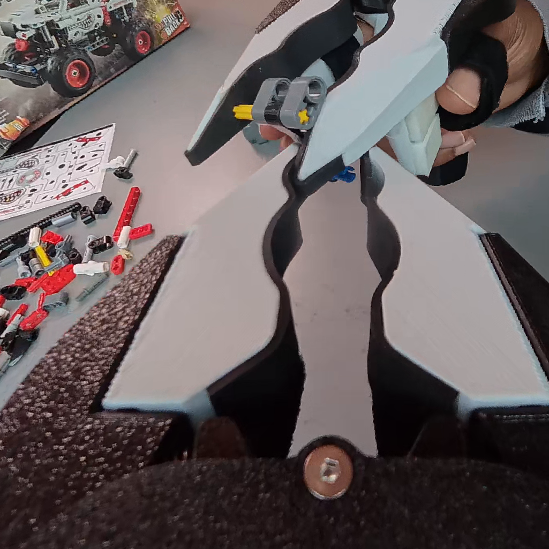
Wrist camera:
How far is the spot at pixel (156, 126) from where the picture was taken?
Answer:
Around 43.4 cm.
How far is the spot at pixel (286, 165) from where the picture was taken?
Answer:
Around 11.8 cm.
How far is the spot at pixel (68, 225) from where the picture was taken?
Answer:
Around 38.4 cm.
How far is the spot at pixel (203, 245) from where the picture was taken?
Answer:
Around 9.7 cm.
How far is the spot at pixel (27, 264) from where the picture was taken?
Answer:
Around 36.3 cm.
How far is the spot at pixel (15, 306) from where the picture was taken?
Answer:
Around 34.9 cm.
